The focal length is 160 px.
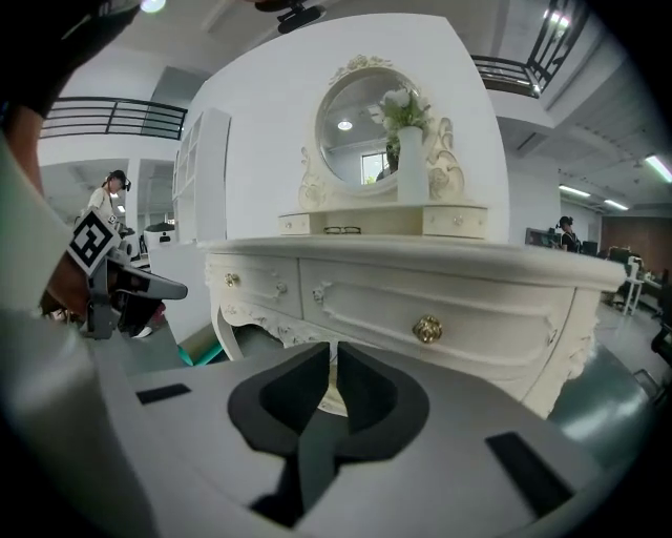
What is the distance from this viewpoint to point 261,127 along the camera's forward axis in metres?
0.73

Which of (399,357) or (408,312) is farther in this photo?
(408,312)

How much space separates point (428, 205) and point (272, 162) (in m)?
0.80

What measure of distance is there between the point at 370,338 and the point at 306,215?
47.7 centimetres

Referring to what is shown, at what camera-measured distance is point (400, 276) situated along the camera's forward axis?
0.16 metres

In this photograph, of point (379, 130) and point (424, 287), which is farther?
point (379, 130)

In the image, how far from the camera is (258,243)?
0.879ft

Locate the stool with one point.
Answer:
(333, 400)

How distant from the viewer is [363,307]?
19.9 cm

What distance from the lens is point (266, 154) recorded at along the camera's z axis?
2.454ft

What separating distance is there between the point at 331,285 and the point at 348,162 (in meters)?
0.57

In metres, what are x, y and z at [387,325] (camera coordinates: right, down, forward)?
(0.067, 0.072, 0.183)

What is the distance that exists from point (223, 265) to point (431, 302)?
43.2cm

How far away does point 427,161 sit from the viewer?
1.325 feet

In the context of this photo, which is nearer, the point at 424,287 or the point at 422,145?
the point at 424,287

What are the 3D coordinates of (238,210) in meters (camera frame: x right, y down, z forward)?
(-0.647, -0.385, 0.962)

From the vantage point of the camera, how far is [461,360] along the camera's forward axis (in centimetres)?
13.0

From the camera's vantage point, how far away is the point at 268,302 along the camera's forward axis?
1.021ft
